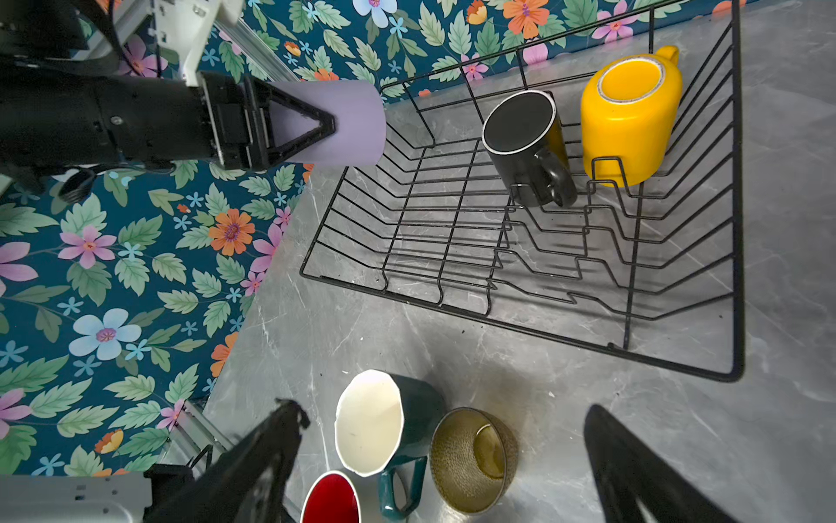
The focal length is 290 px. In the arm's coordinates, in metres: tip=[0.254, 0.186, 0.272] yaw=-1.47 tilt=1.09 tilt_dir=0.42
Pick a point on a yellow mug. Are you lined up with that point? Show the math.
Yellow mug: at (634, 91)
Spot straight below the gripper: (569, 430)
Error right in the picture ≈ 0.128 m
Error up in the picture ≈ 0.238 m
Picture right, in the arm's axes = (cos(yaw), sin(yaw)) = (cos(-1.47), sin(-1.47)) = (0.101, -0.995)
Picture up, in the arm's axes = (-sin(yaw), cos(yaw)) = (0.995, 0.101)
Move = error right * picture right + error up * picture up = 0.128 * (0.101, -0.995) + 0.238 * (0.995, 0.101) = (0.250, -0.103) m
Goal = tip + move = (0.254, 0.186) + (0.250, -0.103) = (0.504, 0.083) m
Distance to move = sqrt(0.250^2 + (-0.103)^2) = 0.270 m
Lined up (within 0.02 m)? 0.270 >= 0.02, so no
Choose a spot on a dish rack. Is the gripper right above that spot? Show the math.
Dish rack: at (616, 275)
Spot straight below the gripper: (569, 430)
Error right in the picture ≈ 0.079 m
Error up in the picture ≈ 0.137 m
Picture right, in the arm's axes = (cos(yaw), sin(yaw)) = (cos(-1.47), sin(-1.47)) = (0.101, -0.995)
Picture up, in the arm's axes = (-sin(yaw), cos(yaw)) = (0.995, 0.101)
Move = error right * picture right + error up * picture up = 0.079 * (0.101, -0.995) + 0.137 * (0.995, 0.101) = (0.144, -0.065) m
Goal = tip + move = (0.254, 0.186) + (0.144, -0.065) = (0.398, 0.121) m
Distance to move = sqrt(0.144^2 + (-0.065)^2) = 0.158 m
Lined up (within 0.02 m)? 0.158 >= 0.02, so no
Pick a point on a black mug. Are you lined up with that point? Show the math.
Black mug: at (520, 129)
Spot straight below the gripper: (569, 430)
Error right in the picture ≈ 0.030 m (measured in the arm's xy plane; from this camera angle, the point appears left of the landing spot)
Error up in the picture ≈ 0.252 m
Picture right, in the arm's axes = (cos(yaw), sin(yaw)) = (cos(-1.47), sin(-1.47)) = (0.101, -0.995)
Picture up, in the arm's axes = (-sin(yaw), cos(yaw)) = (0.995, 0.101)
Move = error right * picture right + error up * picture up = 0.030 * (0.101, -0.995) + 0.252 * (0.995, 0.101) = (0.254, -0.004) m
Goal = tip + move = (0.254, 0.186) + (0.254, -0.004) = (0.508, 0.182) m
Distance to move = sqrt(0.254^2 + (-0.004)^2) = 0.254 m
Lined up (within 0.02 m)? 0.254 >= 0.02, so no
